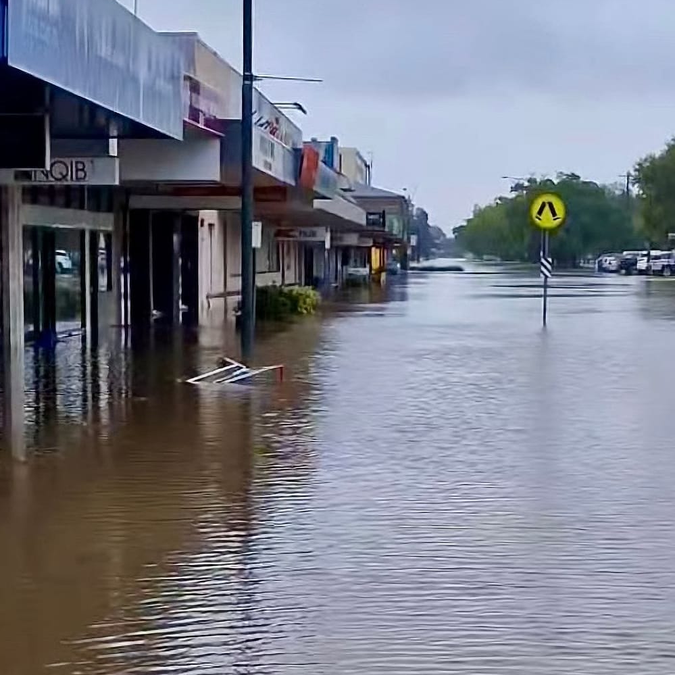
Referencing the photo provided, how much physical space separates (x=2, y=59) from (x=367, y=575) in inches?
223

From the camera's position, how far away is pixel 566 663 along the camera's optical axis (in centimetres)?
672

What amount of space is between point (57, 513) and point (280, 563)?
217 cm

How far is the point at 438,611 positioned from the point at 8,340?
16.4 meters

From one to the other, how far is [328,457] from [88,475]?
2116mm

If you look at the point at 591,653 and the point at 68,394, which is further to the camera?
the point at 68,394

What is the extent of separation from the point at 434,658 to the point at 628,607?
141 centimetres

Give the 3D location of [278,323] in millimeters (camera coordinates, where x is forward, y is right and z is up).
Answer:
(34674, -1350, 311)

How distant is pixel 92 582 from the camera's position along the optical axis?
830 cm

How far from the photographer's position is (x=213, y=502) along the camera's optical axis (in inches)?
424

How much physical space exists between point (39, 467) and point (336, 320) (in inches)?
996

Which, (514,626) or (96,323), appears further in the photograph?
(96,323)

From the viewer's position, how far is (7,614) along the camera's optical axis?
24.9 ft

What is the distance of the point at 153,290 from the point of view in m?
36.4

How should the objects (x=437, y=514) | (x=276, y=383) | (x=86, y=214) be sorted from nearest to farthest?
(x=437, y=514)
(x=276, y=383)
(x=86, y=214)

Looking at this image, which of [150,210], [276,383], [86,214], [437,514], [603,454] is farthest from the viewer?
[150,210]

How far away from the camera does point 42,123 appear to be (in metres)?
14.7

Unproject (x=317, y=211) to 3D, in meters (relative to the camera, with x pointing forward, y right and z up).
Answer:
(45.63, -0.59, 3.83)

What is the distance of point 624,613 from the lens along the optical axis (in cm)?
759

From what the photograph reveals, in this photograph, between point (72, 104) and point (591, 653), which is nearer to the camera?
point (591, 653)

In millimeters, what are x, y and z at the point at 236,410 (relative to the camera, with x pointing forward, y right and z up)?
(16476, -1104, -794)

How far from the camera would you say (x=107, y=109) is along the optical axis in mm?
15942

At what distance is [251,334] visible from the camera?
920 inches
